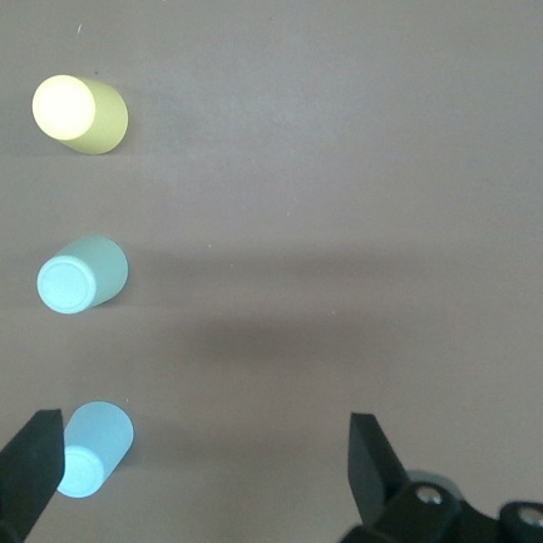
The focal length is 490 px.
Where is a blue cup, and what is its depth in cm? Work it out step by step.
Location: (88, 271)
Endpoints: (67, 246), (97, 305)
Apparent size = √((97 − 67)² + (305 − 246)²) = 66 px
True size ≈ 6.3 cm
Distance = focal length × true size ÷ apparent size = 490 × 6.3 ÷ 66 = 46.8 cm
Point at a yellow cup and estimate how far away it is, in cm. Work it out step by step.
Location: (78, 110)
Endpoints: (71, 147), (88, 79)
Apparent size = √((88 − 71)² + (147 − 79)²) = 70 px
True size ≈ 6.3 cm
Distance = focal length × true size ÷ apparent size = 490 × 6.3 ÷ 70 = 44.1 cm
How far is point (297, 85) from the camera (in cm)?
50.1
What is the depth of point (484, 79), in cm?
49.7
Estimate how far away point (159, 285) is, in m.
0.53
